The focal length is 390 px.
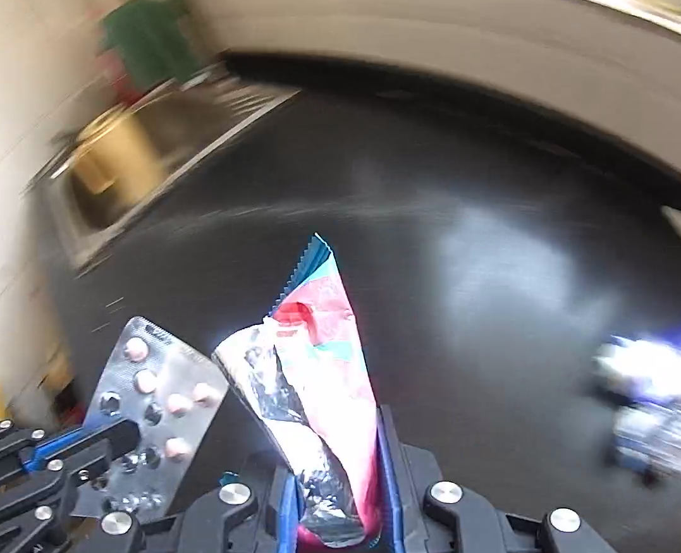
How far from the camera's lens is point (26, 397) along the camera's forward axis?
0.905 m

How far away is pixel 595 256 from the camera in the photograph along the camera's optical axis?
9.28 inches

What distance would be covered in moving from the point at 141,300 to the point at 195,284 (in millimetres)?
60

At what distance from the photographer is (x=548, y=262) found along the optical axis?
0.790 ft

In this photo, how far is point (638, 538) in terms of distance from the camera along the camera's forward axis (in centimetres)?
12.6

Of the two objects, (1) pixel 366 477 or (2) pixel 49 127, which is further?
(2) pixel 49 127

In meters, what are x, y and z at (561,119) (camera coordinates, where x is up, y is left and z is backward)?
(0.146, -0.193, -0.282)

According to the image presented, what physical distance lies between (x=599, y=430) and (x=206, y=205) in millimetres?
367

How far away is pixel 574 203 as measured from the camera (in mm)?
267

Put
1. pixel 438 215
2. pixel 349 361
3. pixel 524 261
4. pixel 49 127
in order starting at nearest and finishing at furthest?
1. pixel 349 361
2. pixel 524 261
3. pixel 438 215
4. pixel 49 127

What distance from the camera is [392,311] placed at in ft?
0.802

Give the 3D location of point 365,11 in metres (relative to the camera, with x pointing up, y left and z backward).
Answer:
(0.295, -0.026, -0.352)

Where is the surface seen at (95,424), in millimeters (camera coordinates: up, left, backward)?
(-66, 117, -146)

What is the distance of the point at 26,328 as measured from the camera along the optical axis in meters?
0.846

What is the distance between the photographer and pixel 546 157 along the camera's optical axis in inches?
11.97

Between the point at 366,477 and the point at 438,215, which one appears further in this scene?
the point at 438,215

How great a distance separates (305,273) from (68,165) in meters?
0.750

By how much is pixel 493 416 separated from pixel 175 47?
0.670 meters

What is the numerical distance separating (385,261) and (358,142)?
14.4 cm

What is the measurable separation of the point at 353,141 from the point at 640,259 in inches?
10.68

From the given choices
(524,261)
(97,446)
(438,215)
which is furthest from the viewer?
(438,215)

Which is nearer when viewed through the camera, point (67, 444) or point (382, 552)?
point (67, 444)

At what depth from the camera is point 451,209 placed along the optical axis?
0.935ft
